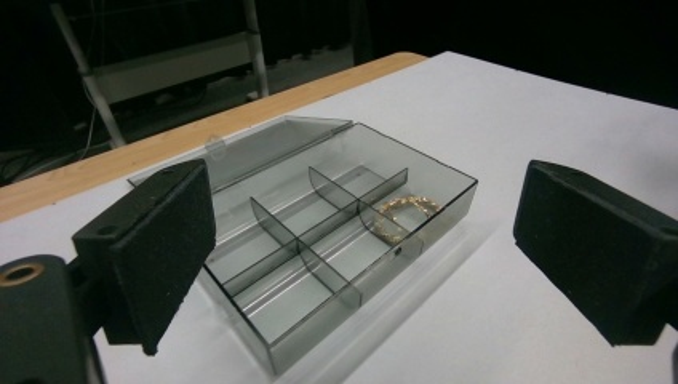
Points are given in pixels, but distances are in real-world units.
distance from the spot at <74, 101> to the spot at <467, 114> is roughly 164.3 centimeters
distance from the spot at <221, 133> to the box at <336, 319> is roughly 32.3 centimeters
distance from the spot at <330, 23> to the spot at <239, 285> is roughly 273.5 centimeters
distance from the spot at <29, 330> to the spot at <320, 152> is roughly 27.0 centimeters
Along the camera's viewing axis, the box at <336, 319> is 20.2 centimeters out.
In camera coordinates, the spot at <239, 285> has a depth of 22.3 centimeters.
